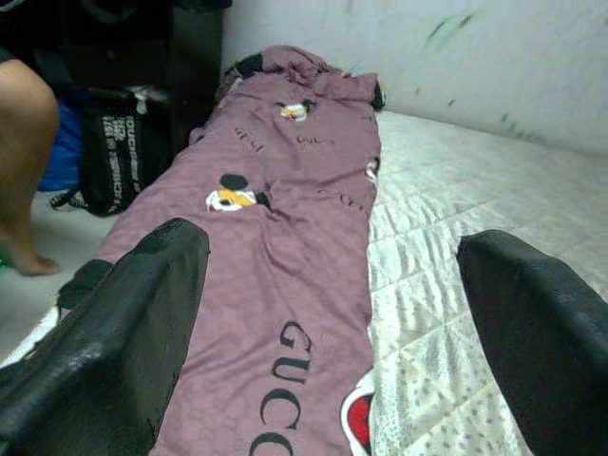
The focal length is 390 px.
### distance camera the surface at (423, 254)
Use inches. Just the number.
27.9

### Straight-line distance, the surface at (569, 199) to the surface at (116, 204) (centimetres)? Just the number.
131.4

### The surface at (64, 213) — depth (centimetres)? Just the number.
123.5

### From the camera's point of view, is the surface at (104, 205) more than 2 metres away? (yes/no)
no

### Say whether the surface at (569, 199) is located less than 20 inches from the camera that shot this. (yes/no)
no

